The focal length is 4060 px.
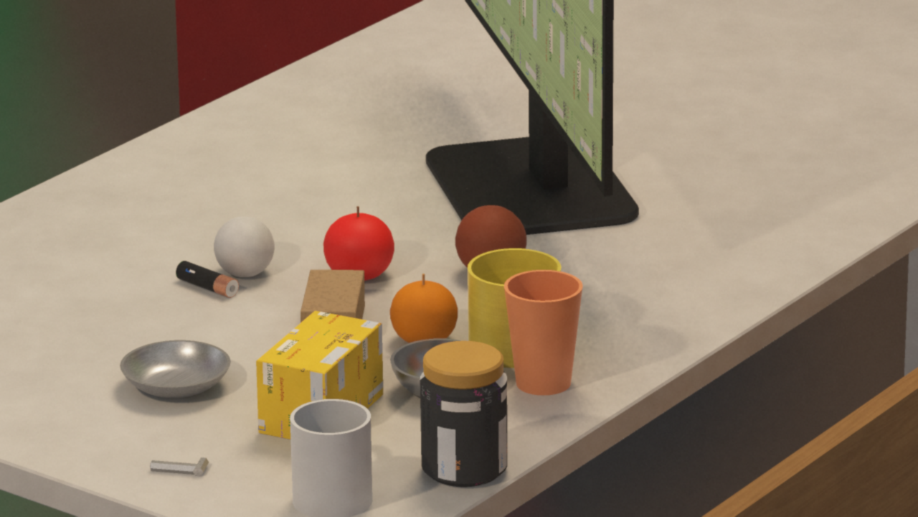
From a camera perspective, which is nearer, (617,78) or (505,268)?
(505,268)

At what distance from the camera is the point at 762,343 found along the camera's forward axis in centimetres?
370.3

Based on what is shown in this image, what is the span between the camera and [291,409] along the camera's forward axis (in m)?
3.467

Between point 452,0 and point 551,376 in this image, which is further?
point 452,0

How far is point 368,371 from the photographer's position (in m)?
3.522

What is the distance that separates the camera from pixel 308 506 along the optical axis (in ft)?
10.984

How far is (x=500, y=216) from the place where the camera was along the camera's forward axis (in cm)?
375.8

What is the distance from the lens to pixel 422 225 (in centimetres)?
390.1

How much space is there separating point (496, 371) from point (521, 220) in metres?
0.534

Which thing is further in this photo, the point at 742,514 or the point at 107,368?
the point at 107,368

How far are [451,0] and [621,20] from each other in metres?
0.197

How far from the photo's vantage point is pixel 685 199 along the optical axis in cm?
395.1

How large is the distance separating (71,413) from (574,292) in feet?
1.478

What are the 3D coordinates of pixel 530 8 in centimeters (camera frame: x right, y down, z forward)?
(6.8, -23.9, 388.3)

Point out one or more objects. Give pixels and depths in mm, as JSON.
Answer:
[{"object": "ball", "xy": [488, 232], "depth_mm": 3748}, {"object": "bowl", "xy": [175, 368], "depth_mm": 3602}]

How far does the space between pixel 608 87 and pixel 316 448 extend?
1.680 ft

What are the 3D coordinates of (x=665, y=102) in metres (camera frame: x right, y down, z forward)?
(0.213, -0.161, 4.186)

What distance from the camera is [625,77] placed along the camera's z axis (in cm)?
425.0
